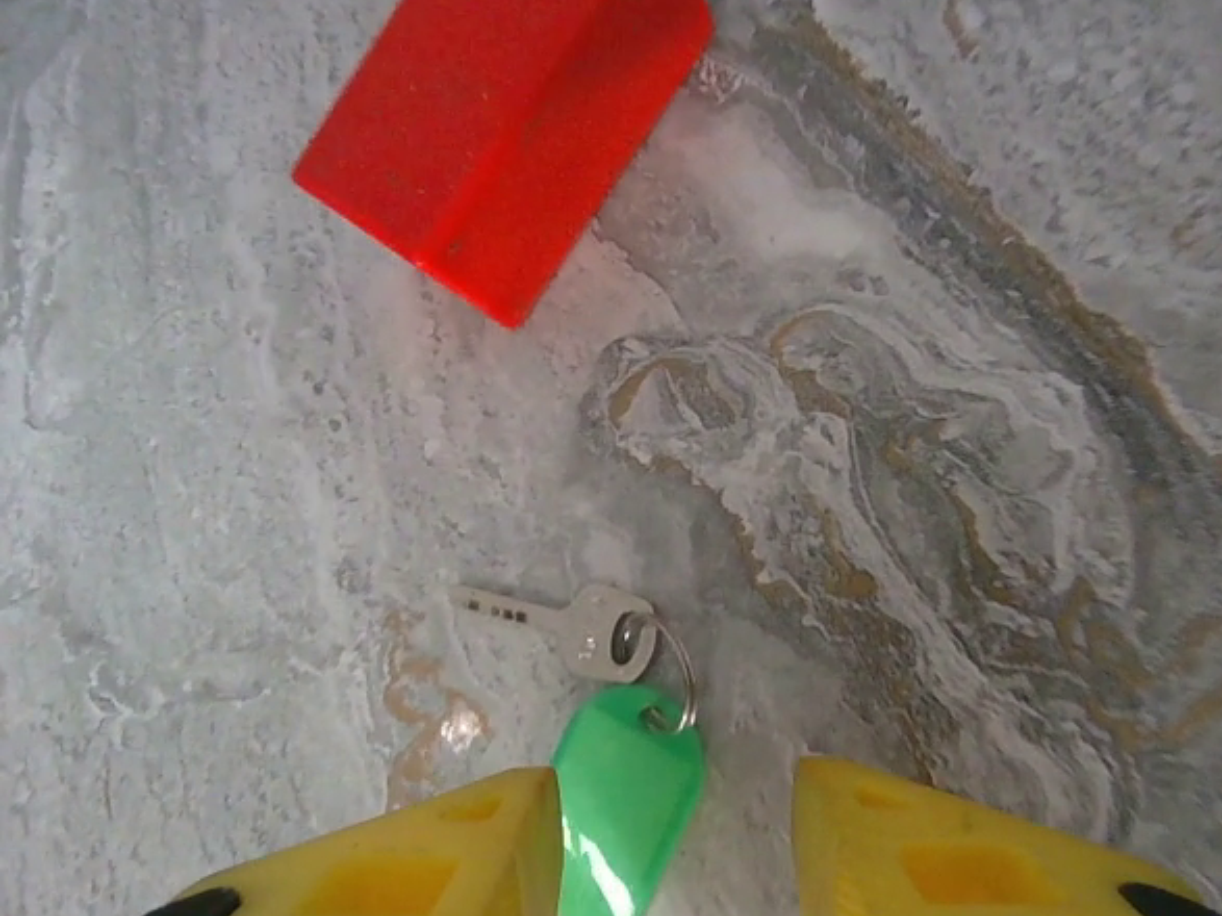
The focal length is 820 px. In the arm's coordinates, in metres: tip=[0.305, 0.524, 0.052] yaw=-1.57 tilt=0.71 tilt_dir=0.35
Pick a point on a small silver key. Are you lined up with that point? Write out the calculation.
Small silver key: pixel (598, 648)
Spot straight below the gripper: (727, 775)
Error right in the image ≈ -0.018 m
Error up in the image ≈ 0.019 m
Image right, in the arm's axes = (cos(yaw), sin(yaw)) = (cos(-1.57), sin(-1.57)) = (0.001, -1.000)
Image up, in the arm's axes = (-sin(yaw), cos(yaw)) = (1.000, 0.001)
Move = error right × image right + error up × image up = -0.018 × (0.001, -1.000) + 0.019 × (1.000, 0.001) = (0.019, 0.018) m
Target = tip + move = (0.305, 0.524) + (0.019, 0.018) = (0.324, 0.542) m
Distance to move = √(0.019² + 0.018²) = 0.026 m
Lined up (within 0.02 m)? 0.026 ≥ 0.02, so no
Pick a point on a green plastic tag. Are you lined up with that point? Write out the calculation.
Green plastic tag: pixel (631, 775)
Spot straight below the gripper: (727, 775)
Error right in the image ≈ -0.013 m
Error up in the image ≈ 0.000 m
Image right, in the arm's axes = (cos(yaw), sin(yaw)) = (cos(-1.57), sin(-1.57)) = (0.001, -1.000)
Image up, in the arm's axes = (-sin(yaw), cos(yaw)) = (1.000, 0.001)
Move = error right × image right + error up × image up = -0.013 × (0.001, -1.000) + 0.000 × (1.000, 0.001) = (0.000, 0.013) m
Target = tip + move = (0.305, 0.524) + (0.000, 0.013) = (0.305, 0.537) m
Distance to move = √(0.000² + 0.013²) = 0.013 m
Lined up (within 0.02 m)? 0.013 < 0.02, so yes
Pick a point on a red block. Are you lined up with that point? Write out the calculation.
Red block: pixel (484, 130)
Spot straight below the gripper: (727, 775)
Error right in the image ≈ -0.022 m
Error up in the image ≈ 0.087 m
Image right, in the arm's axes = (cos(yaw), sin(yaw)) = (cos(-1.57), sin(-1.57)) = (0.001, -1.000)
Image up, in the arm's axes = (-sin(yaw), cos(yaw)) = (1.000, 0.001)
Move = error right × image right + error up × image up = -0.022 × (0.001, -1.000) + 0.087 × (1.000, 0.001) = (0.087, 0.022) m
Target = tip + move = (0.305, 0.524) + (0.087, 0.022) = (0.392, 0.546) m
Distance to move = √(0.087² + 0.022²) = 0.090 m
Lined up (within 0.02 m)? 0.090 ≥ 0.02, so no
